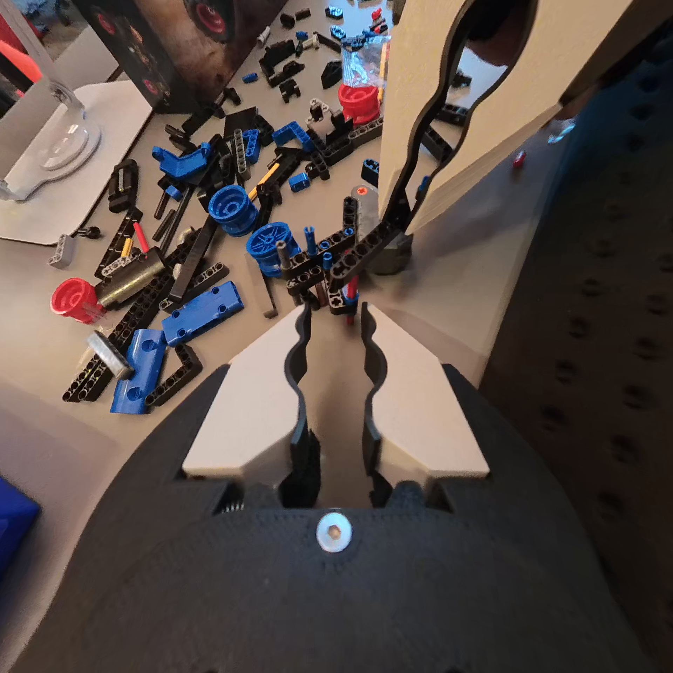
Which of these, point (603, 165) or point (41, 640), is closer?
point (41, 640)

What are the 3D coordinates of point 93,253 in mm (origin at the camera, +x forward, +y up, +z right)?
(249, 73, -214)

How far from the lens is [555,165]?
0.175m

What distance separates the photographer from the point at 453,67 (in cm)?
11.9

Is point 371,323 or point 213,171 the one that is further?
point 213,171

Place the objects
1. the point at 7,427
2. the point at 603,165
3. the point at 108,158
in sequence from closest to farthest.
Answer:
the point at 603,165 < the point at 7,427 < the point at 108,158

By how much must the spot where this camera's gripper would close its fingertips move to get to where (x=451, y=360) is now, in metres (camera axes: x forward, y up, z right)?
(-0.001, -0.028, 0.061)

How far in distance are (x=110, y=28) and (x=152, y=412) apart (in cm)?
31.8

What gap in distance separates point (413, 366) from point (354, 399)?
7.0 cm

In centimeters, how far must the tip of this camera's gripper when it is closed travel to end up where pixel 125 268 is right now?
17.7

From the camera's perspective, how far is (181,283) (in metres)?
0.191

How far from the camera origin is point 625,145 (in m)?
0.147

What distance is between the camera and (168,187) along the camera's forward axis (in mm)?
253

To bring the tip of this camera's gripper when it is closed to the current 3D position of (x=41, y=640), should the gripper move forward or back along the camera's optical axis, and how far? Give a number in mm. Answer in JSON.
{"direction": "back", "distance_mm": 111}

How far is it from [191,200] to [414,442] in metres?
0.269

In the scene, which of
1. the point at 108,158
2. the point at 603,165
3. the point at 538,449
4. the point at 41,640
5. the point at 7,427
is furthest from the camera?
the point at 108,158

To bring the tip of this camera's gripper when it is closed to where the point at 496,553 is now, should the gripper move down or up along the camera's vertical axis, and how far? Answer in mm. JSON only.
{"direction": "down", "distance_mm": 51}

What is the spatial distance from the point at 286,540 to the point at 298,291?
0.434ft

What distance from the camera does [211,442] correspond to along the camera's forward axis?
2.70 inches

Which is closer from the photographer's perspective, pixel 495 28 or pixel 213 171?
pixel 495 28

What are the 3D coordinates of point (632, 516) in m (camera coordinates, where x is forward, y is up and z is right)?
(0.100, -0.064, 0.105)

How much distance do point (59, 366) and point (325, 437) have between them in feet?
0.708

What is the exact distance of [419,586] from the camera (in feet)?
0.141

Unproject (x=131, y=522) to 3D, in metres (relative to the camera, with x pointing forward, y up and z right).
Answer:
(0.054, -0.036, -0.039)

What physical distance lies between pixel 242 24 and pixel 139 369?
34.9cm

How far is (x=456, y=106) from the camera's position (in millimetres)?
200

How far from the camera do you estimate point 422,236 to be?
7.08 inches
